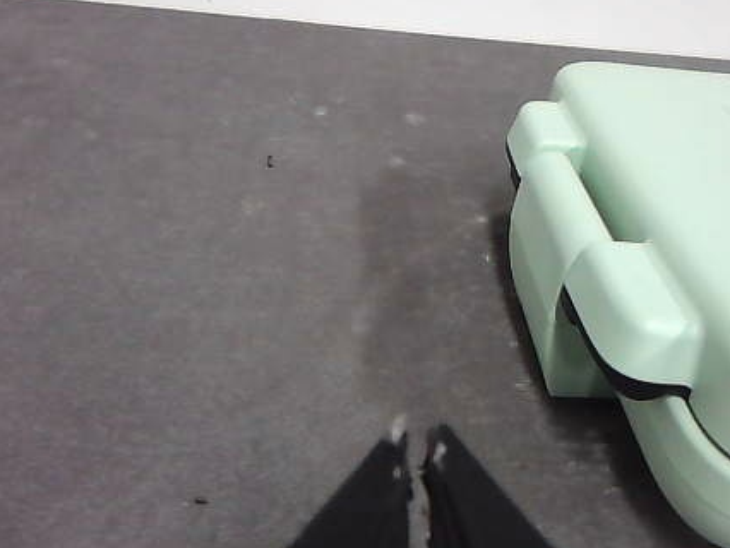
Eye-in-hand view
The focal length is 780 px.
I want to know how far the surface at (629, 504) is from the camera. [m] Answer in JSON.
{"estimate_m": 0.264}
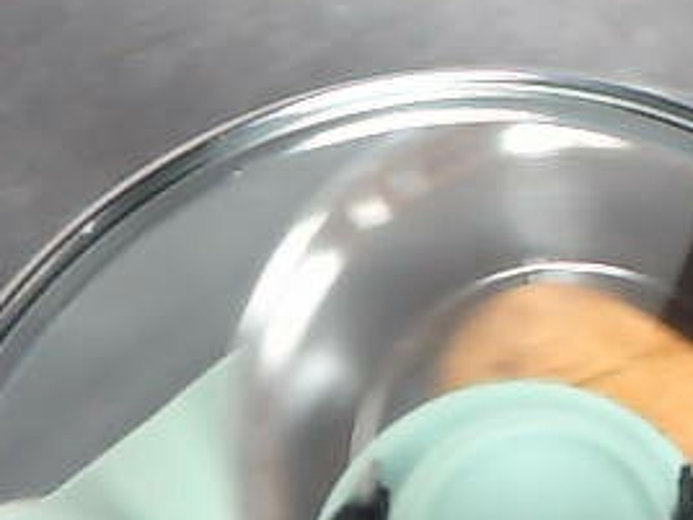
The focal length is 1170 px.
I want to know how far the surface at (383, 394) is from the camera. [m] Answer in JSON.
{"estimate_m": 0.185}
